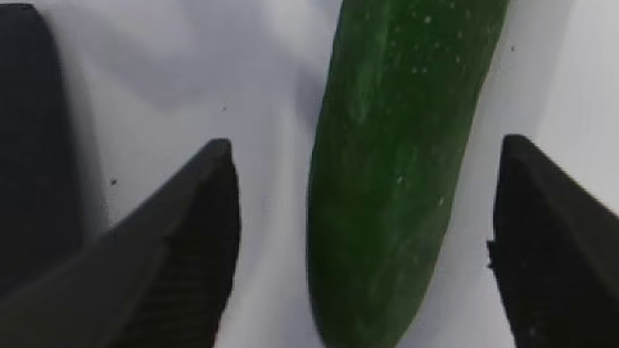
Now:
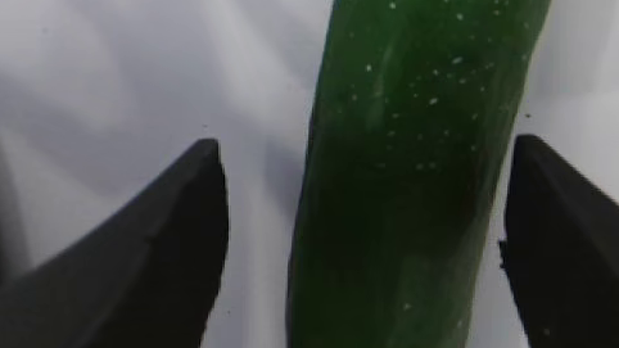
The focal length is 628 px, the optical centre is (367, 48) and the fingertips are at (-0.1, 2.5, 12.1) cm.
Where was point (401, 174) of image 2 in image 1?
[399, 76]
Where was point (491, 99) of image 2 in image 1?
[475, 21]
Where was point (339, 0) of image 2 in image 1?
out of view
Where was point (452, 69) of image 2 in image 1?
out of view
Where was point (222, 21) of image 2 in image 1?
out of view
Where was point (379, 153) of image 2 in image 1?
[383, 59]
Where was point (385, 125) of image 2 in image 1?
[388, 37]
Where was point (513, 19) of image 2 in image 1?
out of view
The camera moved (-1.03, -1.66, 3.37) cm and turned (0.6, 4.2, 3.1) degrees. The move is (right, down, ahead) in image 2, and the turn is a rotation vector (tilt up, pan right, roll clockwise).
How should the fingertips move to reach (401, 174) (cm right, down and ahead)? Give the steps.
In image 1: (399, 76)
Lens distortion: small
Without the rotation = (399, 76) rotated by (-0.6, -4.2, -3.1) degrees = (355, 82)
Parallax in y = 82 − 174 = -92 px
Pixels from centre = 82 − 48 = 34 px
Depth = (focal length × move down − pixels from centre × move ahead) ÷ parallax = (628 × (-1.66) − 34 × 3.37) ÷ (-92) = (-1042.48 − 114.58) ÷ (-92) = -1157.06 ÷ (-92) = 12.6 cm
Right of the camera = (x − centre x) × depth ÷ focal length = (401 − 367) × 12.6 ÷ 628 = 0.7 cm
Down from the camera = (y − centre y) × depth ÷ focal length = (174 − 48) × 12.6 ÷ 628 = 2.5 cm
From the fingertips = (right, down, depth) − fingertips = (0.7, 2.5, 12.6) − (-0.1, 2.5, 12.1) = (0.8, 0.0, 0.5) cm
Would closing now pinch that exact spot? yes
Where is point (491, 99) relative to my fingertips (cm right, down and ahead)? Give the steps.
In image 1: (475, 21)
Lens distortion: small
Without the rotation = (475, 21) rotated by (-0.6, -4.2, -3.1) degrees = (427, 23)
Parallax in y = 23 − 99 = -76 px
Pixels from centre = 23 − 48 = -25 px
Depth = (focal length × move down − pixels from centre × move ahead) ÷ parallax = (628 × (-1.66) − (-25) × 3.37) ÷ (-76) = (-1042.48 − (-84.25)) ÷ (-76) = -958.23 ÷ (-76) = 12.6 cm
Right of the camera = (x − centre x) × depth ÷ focal length = (491 − 367) × 12.6 ÷ 628 = 2.5 cm
Down from the camera = (y − centre y) × depth ÷ focal length = (99 − 48) × 12.6 ÷ 628 = 1.0 cm
From the fingertips = (right, down, depth) − fingertips = (2.5, 1.0, 12.6) − (-0.1, 2.5, 12.1) = (2.6, -1.5, 0.5) cm
Would closing now pinch that exact spot? maybe
